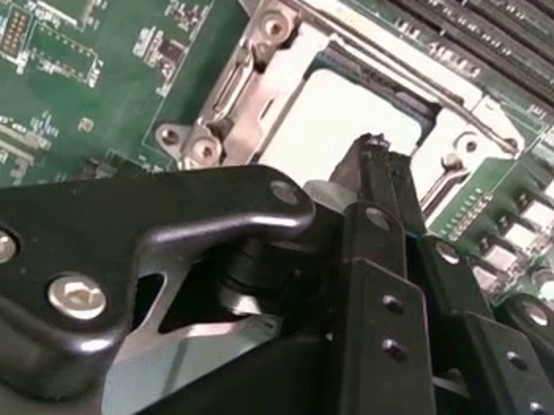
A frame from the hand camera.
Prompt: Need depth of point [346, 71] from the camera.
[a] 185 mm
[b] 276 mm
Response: [a]

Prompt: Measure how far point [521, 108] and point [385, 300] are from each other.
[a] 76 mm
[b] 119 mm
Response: [b]

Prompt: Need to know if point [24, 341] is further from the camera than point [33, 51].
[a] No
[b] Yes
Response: [a]

